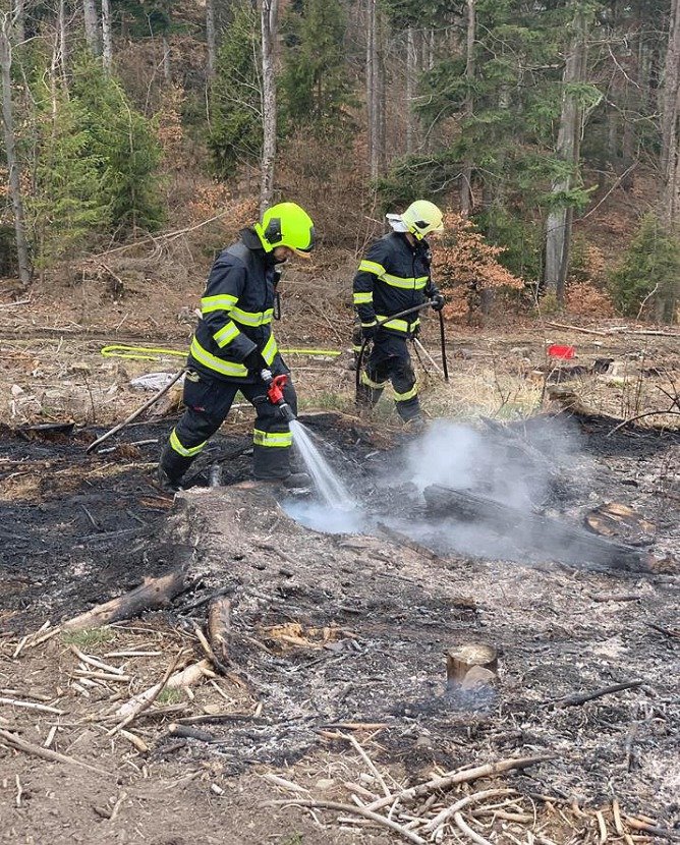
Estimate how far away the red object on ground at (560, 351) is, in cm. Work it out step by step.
Endpoints: (546, 351), (575, 353)
Real span ≈ 34.9 cm
Apparent span = √((575 − 546)² + (353 − 351)²) = 29 px
Focal length ≈ 850 px
Depth = focal length × real span ÷ apparent span = 850 × 34.9 ÷ 29 = 1022.9 cm
